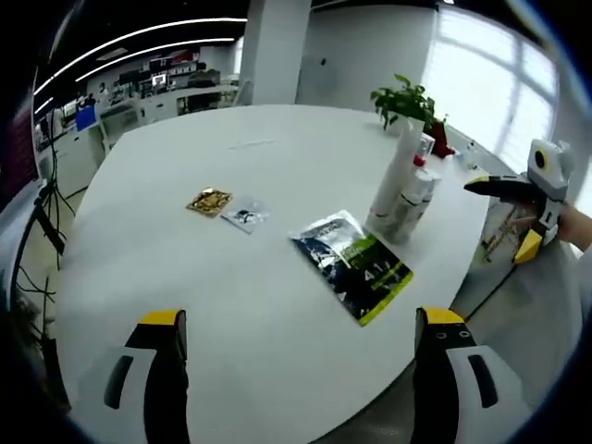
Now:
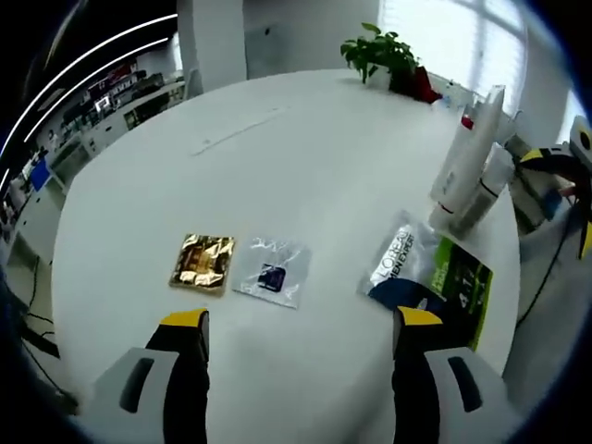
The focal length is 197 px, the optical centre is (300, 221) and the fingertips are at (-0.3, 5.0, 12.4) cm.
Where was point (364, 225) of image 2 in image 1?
[312, 209]
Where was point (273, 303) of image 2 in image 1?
[238, 228]
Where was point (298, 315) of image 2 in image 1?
[248, 236]
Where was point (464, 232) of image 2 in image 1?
[393, 236]
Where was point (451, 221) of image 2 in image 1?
[380, 224]
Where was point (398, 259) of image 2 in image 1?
[323, 230]
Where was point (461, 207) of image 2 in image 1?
[385, 212]
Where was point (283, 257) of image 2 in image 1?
[255, 209]
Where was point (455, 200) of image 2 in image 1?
[380, 205]
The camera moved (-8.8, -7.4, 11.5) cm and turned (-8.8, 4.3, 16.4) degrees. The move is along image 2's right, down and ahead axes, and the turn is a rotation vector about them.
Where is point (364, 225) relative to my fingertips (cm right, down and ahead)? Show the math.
Match in image 1: (312, 209)
Lens distortion: small
Corrected for the turn = (312, 209) rotated by (8.8, -4.3, -16.4) degrees = (289, 178)
Parallax in x = 289 − 364 = -75 px
Pixels from centre = 289 − 300 = -11 px
Depth = (focal length × move right − pixels from centre × move ahead) ÷ parallax = (197 × (-8.8) − (-11) × 11.5) ÷ (-75) = (-1733.6 − (-126.5)) ÷ (-75) = -1607.1 ÷ (-75) = 21.4 cm
Right of the camera ≈ 7.3 cm
Down from the camera ≈ 0.4 cm
Offset = (right, down, depth) − fingertips = (7.3, 0.4, 21.4) − (-0.3, 5.0, 12.4) = (7.6, -4.6, 9.0) cm
Between the fingers? no
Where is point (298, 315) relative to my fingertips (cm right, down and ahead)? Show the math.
Match in image 1: (248, 236)
Lens distortion: too large to triangulate
Depth ≈ 14.9 cm
Right of the camera ≈ -0.2 cm
Down from the camera ≈ 7.8 cm
Offset = (right, down, depth) − fingertips = (-0.2, 7.8, 14.9) − (-0.3, 5.0, 12.4) = (0.1, 2.8, 2.5) cm
Between the fingers? no
